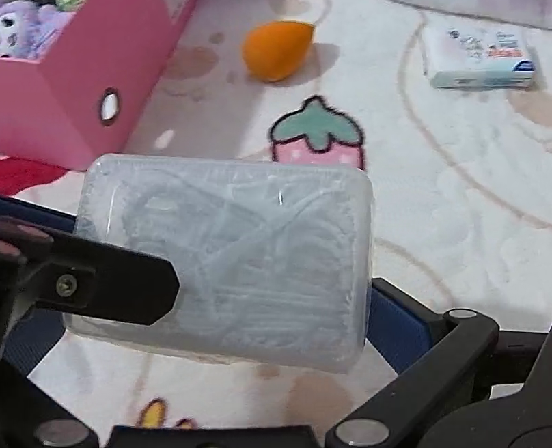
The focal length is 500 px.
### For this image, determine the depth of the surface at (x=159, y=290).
About 12.9 cm.

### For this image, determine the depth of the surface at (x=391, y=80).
About 34.6 cm.

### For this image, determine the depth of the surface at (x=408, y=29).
About 36.6 cm.

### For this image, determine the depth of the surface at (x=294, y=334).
About 13.1 cm.

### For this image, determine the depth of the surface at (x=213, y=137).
About 34.0 cm.

